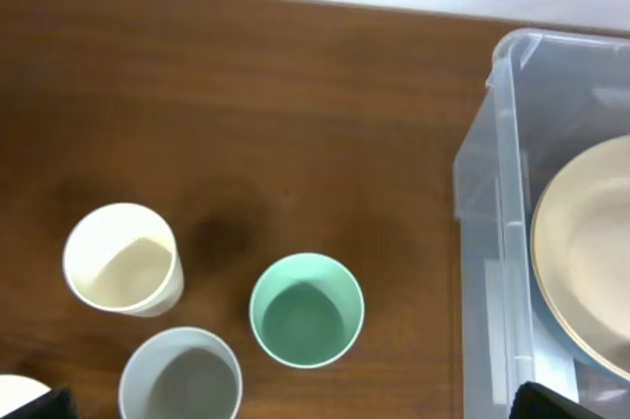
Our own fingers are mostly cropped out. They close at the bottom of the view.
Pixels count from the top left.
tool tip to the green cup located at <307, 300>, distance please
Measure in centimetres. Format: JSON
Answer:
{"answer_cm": 28.7}
